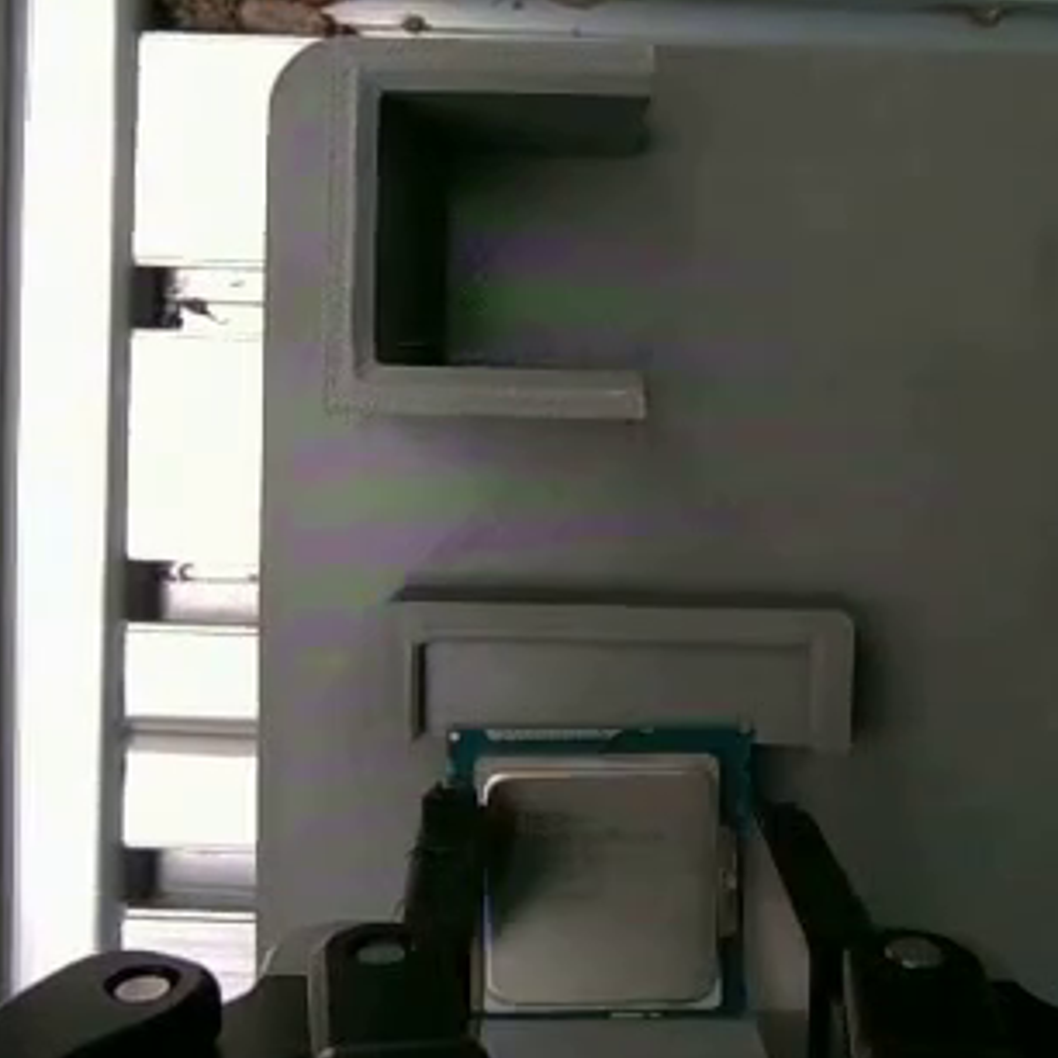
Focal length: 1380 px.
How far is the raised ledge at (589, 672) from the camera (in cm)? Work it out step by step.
Real size ≈ 5.6 cm
Edge pixels: (397, 665), (853, 682)
Apparent size = sqrt((853 - 397)^2 + (682 - 665)^2) = 456 px
Distance from the camera = focal length * real size / apparent size = 1380 * 5.6 / 456 = 16.9 cm
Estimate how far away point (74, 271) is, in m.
0.185
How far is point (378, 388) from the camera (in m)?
0.139
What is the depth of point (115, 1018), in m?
0.097
